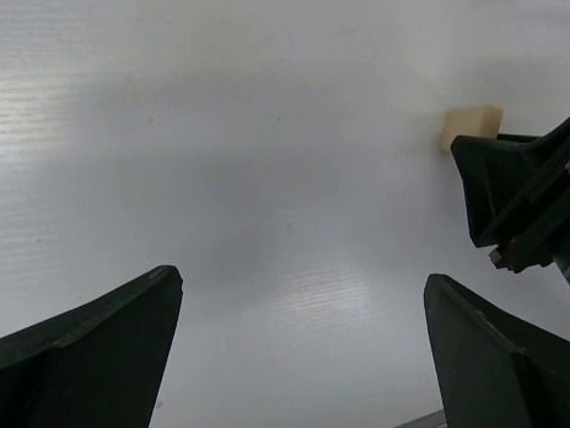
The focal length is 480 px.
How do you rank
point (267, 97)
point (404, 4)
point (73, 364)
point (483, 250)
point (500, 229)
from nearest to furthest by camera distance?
point (73, 364) < point (500, 229) < point (267, 97) < point (404, 4) < point (483, 250)

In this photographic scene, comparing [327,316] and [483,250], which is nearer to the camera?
[327,316]

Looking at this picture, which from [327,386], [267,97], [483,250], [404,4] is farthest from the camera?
[483,250]

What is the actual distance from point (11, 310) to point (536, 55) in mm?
415

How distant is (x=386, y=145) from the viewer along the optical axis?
1.131ft

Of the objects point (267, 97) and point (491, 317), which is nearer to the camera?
point (491, 317)

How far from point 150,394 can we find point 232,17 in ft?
0.757

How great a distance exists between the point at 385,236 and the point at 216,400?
0.166 m

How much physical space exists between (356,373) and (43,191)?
0.824ft

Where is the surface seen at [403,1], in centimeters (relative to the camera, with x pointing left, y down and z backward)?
(-8.2, -14.6, -33.0)

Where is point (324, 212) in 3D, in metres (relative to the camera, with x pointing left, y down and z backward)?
(-0.028, -0.001, -0.335)

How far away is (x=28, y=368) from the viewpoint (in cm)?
7.7

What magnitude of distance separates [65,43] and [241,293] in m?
0.177

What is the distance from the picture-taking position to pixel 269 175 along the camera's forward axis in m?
0.316

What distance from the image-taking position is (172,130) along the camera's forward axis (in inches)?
11.42

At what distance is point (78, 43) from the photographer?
0.870ft

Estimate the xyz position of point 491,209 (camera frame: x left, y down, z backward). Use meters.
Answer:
(-0.121, -0.003, -0.274)

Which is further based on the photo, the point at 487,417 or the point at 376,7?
the point at 376,7

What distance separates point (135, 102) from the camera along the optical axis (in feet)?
0.918

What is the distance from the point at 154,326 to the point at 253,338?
0.682 feet

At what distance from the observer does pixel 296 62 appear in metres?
0.310

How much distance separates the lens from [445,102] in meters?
0.357

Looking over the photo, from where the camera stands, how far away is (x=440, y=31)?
0.345 metres
